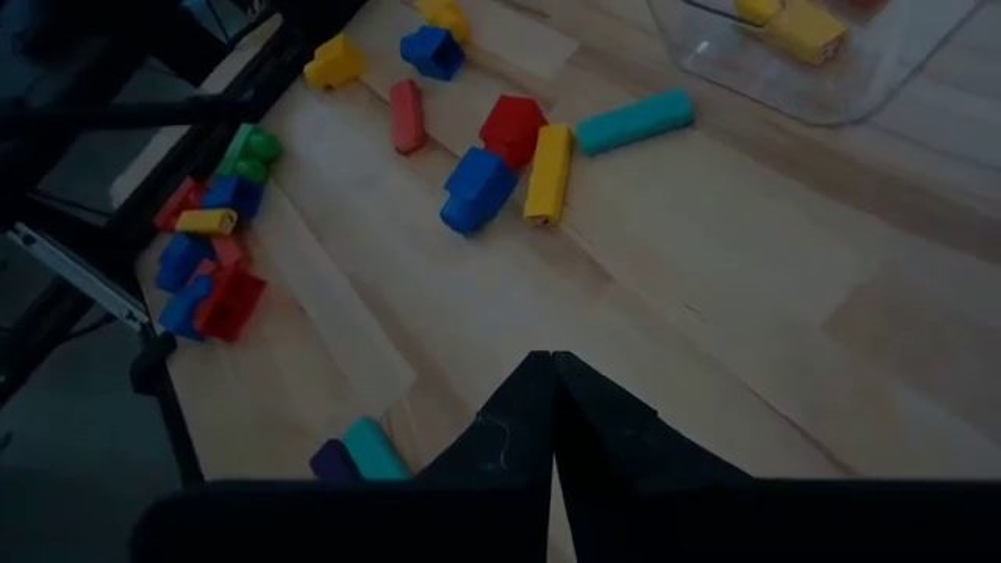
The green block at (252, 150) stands 0.032 m high.
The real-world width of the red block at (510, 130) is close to 0.040 m.
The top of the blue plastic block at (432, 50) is 0.032 m above the table.
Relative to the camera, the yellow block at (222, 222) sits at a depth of 0.491 m.
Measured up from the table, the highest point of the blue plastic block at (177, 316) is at 0.033 m.
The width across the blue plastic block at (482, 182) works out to 0.042 m.
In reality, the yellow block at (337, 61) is 0.062 m wide.
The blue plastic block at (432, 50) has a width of 0.051 m.
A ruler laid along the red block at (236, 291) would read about 0.063 m.
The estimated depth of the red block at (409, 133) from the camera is 0.439 m.
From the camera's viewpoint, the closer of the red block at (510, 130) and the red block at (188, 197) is the red block at (510, 130).
